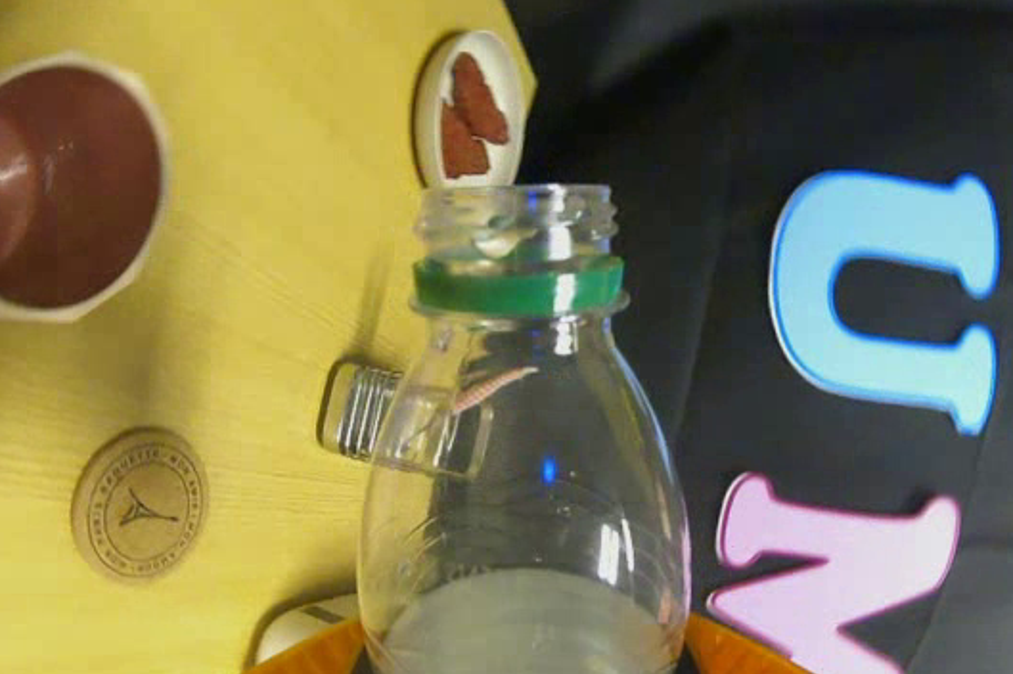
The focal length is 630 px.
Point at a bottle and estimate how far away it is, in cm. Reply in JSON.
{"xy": [521, 575], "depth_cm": 8.9}
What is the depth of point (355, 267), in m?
0.479
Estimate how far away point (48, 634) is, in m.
0.224
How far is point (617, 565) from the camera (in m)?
0.091
